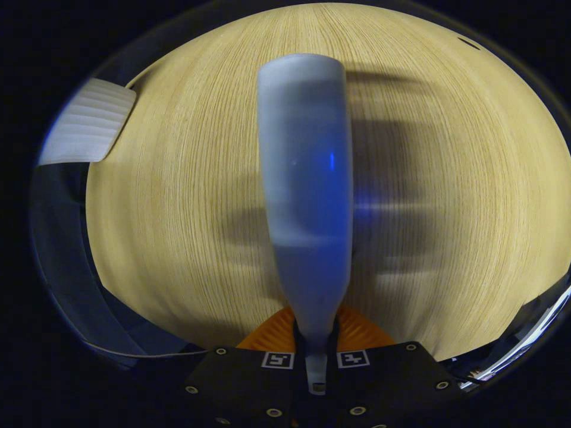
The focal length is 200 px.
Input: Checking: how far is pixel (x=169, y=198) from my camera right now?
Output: 16.2 centimetres, roughly.
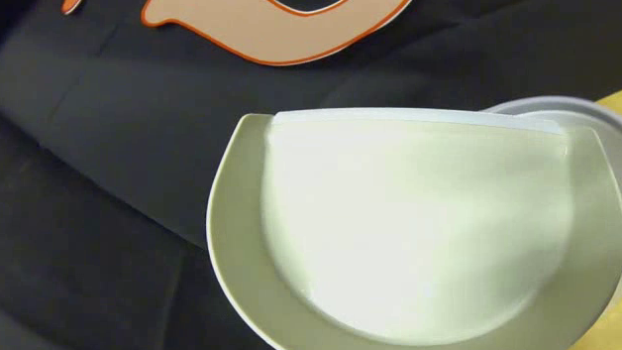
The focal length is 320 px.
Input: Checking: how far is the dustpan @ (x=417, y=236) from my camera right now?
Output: 13.2 centimetres, roughly.
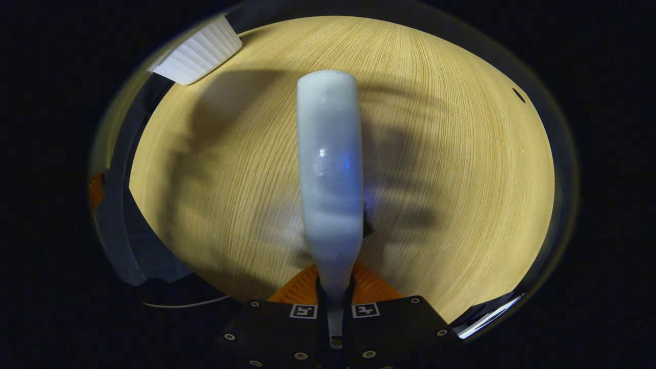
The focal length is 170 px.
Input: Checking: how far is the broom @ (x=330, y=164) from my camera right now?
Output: 6.9 centimetres, roughly.
